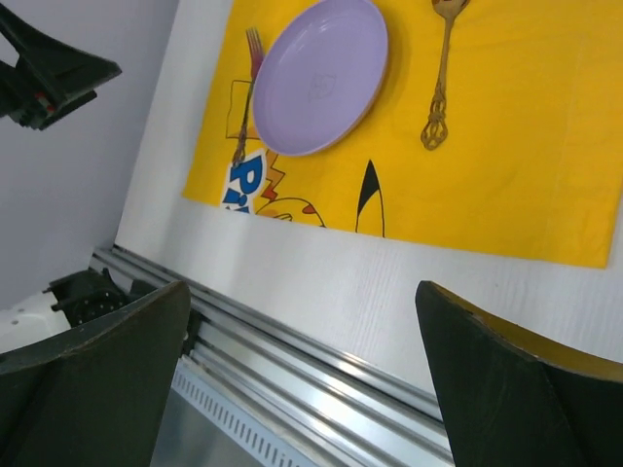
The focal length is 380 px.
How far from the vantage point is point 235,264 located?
0.516 m

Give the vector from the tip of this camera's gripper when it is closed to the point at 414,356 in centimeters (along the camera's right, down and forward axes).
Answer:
(9.7, 8.9, 19.7)

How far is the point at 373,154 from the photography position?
1.334ft

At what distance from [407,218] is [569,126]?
0.150m

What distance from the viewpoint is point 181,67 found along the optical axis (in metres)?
0.702

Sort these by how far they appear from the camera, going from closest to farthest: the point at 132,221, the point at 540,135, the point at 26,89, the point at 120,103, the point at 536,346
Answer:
the point at 536,346, the point at 540,135, the point at 26,89, the point at 132,221, the point at 120,103

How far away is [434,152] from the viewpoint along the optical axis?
1.197ft

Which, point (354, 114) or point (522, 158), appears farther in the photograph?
point (354, 114)

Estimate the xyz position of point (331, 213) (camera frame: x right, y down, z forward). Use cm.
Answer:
(2.2, -2.6, 42.9)

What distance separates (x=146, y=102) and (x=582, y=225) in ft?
2.694

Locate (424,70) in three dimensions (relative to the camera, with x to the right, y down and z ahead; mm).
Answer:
(115, -169, 385)

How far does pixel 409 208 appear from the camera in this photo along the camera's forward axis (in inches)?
14.61

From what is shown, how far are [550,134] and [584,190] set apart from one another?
5.3 cm

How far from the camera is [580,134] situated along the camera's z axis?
29.2cm

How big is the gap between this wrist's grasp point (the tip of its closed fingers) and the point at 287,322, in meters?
0.307

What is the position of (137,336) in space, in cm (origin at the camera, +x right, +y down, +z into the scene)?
(-4.8, 2.7, 10.4)

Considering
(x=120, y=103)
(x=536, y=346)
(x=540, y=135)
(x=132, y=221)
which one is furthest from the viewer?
(x=120, y=103)

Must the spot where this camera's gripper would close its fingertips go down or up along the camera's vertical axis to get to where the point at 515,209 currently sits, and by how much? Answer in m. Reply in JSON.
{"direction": "up", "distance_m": 0.043}

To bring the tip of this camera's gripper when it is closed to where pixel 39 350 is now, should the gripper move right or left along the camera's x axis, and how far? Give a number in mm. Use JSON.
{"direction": "left", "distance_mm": 55}

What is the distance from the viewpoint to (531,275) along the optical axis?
0.299m

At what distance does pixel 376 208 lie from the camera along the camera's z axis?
394mm

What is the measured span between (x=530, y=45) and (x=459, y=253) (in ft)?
0.623

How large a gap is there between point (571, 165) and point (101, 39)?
2.675ft

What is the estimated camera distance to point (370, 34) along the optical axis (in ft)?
1.407

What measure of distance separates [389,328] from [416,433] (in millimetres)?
93

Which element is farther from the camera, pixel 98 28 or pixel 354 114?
pixel 98 28

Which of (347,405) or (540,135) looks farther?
(347,405)
